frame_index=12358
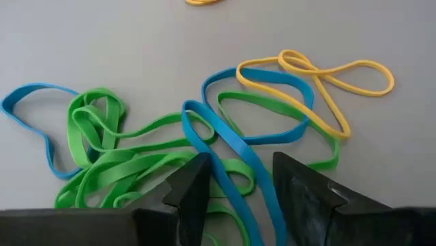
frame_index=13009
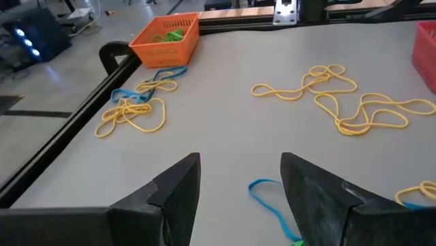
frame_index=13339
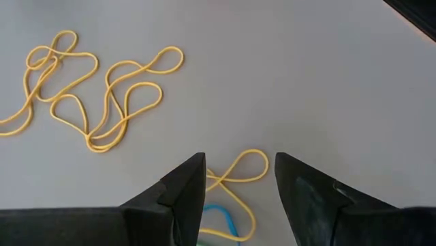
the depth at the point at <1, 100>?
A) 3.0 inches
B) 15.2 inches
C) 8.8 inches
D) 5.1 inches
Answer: C)
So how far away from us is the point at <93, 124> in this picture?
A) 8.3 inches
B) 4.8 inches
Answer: A)
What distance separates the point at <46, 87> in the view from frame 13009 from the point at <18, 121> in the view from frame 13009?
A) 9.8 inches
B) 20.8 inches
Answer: B)
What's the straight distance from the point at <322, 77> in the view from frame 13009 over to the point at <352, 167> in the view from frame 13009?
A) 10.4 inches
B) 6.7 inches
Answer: B)
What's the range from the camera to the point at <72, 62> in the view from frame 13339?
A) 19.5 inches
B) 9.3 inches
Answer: B)
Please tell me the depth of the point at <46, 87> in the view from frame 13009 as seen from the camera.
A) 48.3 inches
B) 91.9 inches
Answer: B)
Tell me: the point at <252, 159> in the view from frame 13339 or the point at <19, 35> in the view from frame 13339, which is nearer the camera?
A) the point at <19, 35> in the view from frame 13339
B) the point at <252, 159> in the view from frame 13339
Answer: B)
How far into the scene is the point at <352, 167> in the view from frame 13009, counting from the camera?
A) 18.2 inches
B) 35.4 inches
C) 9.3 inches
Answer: C)
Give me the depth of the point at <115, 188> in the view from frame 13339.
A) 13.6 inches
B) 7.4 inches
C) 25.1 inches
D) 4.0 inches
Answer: B)
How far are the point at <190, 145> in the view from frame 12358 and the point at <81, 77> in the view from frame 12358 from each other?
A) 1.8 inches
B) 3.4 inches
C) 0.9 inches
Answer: B)
